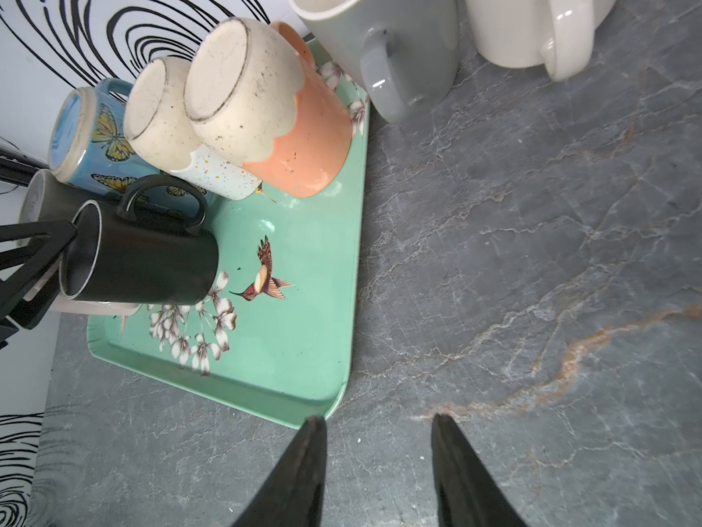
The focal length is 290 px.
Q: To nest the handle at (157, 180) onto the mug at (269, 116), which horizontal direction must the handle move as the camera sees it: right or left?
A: right
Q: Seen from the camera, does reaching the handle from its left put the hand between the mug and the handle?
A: no
